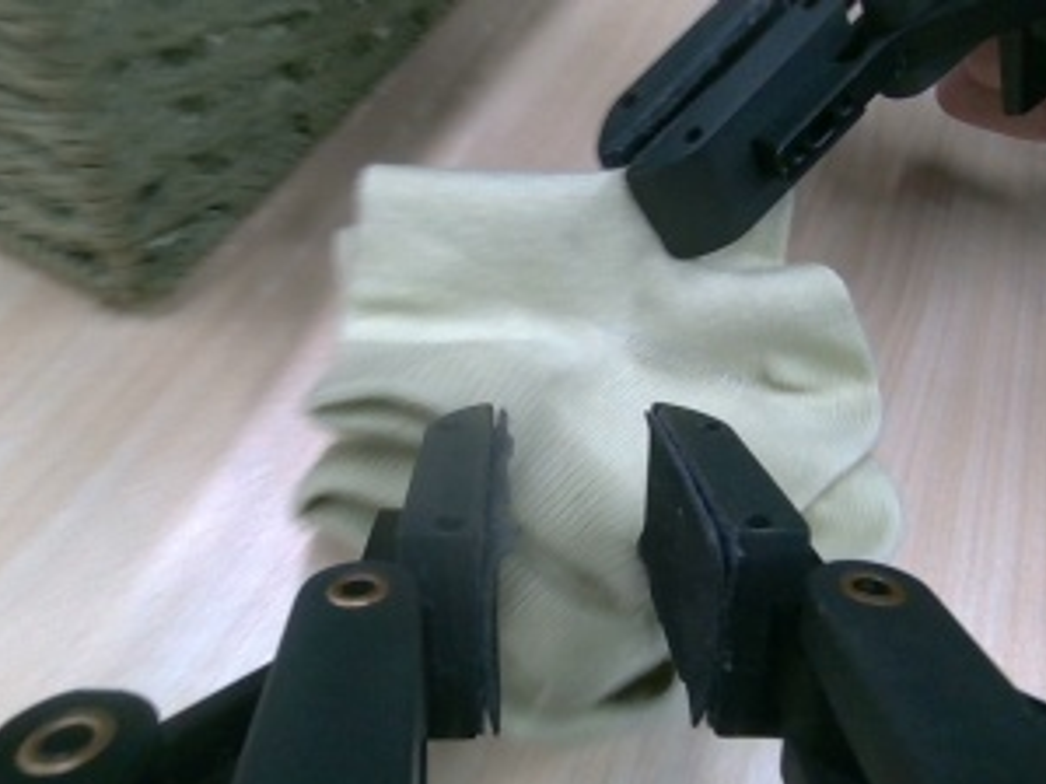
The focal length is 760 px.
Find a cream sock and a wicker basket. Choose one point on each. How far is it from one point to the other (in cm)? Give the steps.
Cream sock: at (523, 306), depth ≈ 10.9 cm
Wicker basket: at (85, 124), depth ≈ 11.0 cm
Offset in the image plane ≈ 6.9 cm
Depth offset = 11.0 - 10.9 = 0.1 cm
Distance = √(offset in the image plane² + depth offset²) = √(6.9² + 0.1²) = 6.9 cm
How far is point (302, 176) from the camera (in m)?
0.172
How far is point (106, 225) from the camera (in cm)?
12.5
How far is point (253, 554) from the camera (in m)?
0.127
